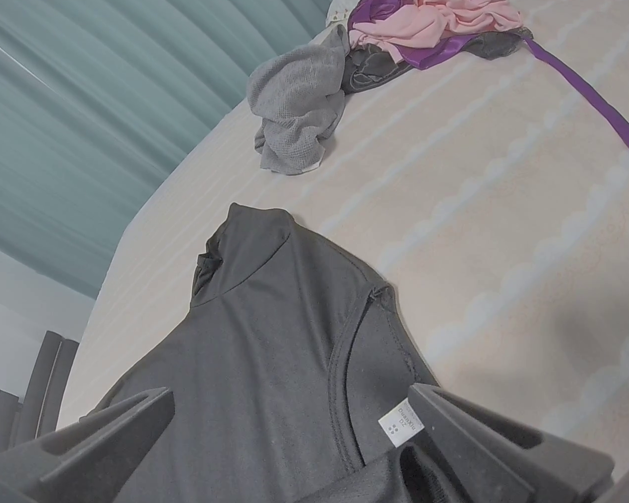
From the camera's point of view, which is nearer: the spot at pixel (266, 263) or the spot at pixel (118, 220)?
The spot at pixel (266, 263)

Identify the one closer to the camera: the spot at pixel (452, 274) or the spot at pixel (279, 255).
The spot at pixel (452, 274)

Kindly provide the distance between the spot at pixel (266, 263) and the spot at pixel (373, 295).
About 13.3 cm

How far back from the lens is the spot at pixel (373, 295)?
About 18.1 cm

